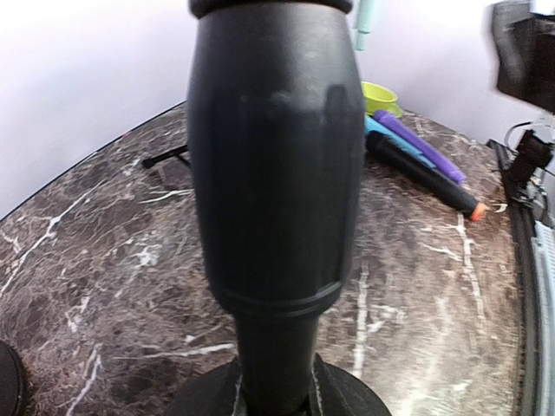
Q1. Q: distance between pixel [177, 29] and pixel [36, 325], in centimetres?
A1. approx. 57.4 centimetres

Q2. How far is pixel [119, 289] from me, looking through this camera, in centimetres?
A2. approx. 28.5 centimetres

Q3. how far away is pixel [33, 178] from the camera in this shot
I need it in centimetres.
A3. approx. 38.0 centimetres

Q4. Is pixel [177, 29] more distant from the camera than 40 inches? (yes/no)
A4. no

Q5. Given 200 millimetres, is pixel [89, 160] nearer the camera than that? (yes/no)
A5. no

